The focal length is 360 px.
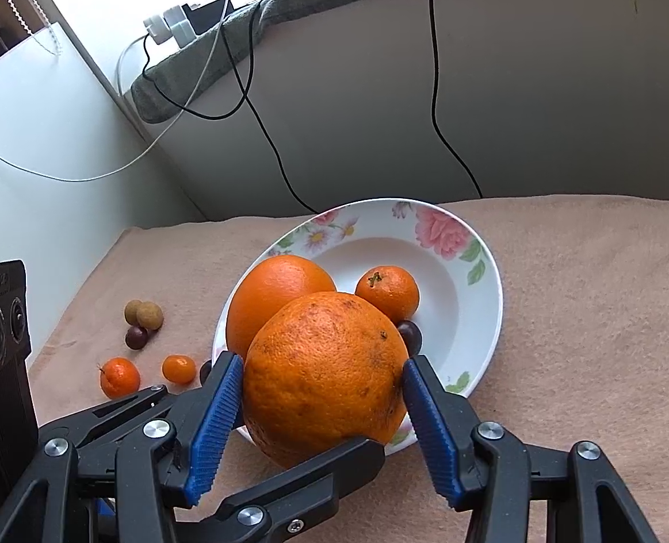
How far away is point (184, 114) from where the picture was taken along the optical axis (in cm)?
45.5

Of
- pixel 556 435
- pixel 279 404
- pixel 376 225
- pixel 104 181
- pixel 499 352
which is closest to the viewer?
pixel 279 404

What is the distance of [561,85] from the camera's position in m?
0.259

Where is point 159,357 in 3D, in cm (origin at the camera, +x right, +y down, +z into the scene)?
(-15.8, 7.8, 28.6)

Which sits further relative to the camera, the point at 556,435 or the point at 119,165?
the point at 119,165

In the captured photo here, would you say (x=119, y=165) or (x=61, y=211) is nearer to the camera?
(x=61, y=211)

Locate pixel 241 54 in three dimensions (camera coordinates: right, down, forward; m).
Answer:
(-0.106, -0.254, 0.347)

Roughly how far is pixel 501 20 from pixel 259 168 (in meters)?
0.376

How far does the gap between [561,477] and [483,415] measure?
98mm

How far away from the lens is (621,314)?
0.150 metres

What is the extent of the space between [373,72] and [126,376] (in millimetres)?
377

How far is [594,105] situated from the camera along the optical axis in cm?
25.6

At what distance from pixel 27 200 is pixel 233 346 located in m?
0.446

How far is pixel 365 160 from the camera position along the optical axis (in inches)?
16.54

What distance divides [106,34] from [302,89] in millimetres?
412

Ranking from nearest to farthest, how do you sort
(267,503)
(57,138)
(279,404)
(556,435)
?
(267,503) → (279,404) → (556,435) → (57,138)

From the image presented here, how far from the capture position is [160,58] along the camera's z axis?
1.420 feet

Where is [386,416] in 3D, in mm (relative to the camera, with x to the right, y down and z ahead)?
(17, 48, 110)

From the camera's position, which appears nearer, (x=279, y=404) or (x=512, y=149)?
(x=279, y=404)

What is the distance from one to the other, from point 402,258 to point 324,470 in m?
0.162

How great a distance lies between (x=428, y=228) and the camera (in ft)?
0.715

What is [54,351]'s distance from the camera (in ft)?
1.239

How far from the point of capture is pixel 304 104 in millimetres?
383
